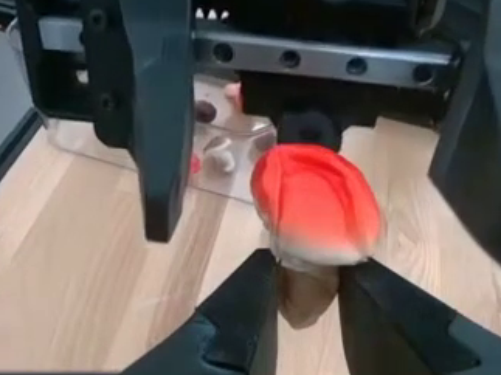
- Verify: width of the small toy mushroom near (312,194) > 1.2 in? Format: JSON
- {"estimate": false}
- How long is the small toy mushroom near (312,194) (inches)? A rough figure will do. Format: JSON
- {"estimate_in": 1}
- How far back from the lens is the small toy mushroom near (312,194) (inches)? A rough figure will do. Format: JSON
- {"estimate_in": 4}
